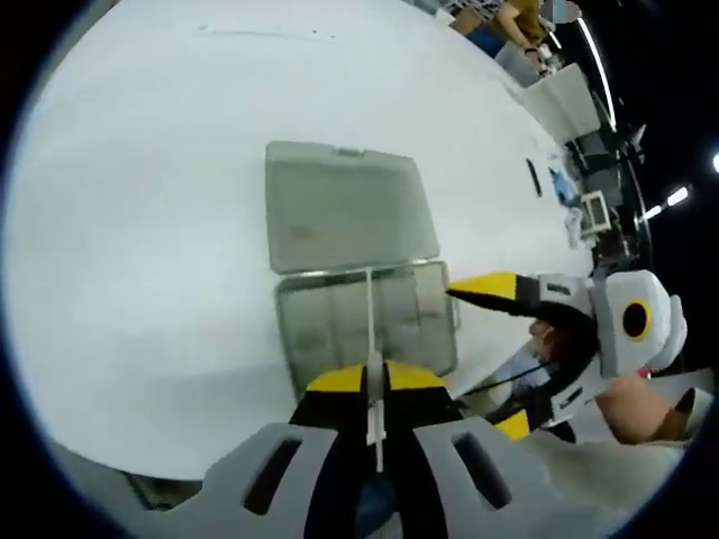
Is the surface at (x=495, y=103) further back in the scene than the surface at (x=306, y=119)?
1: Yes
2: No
1

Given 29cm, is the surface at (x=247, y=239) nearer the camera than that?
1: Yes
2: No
1

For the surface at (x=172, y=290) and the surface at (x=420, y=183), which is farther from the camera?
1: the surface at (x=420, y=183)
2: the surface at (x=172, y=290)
1

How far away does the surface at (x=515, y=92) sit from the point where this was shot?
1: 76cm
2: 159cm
1

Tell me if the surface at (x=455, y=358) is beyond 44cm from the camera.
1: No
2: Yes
1

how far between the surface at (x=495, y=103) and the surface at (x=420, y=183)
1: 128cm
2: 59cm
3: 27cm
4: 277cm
2

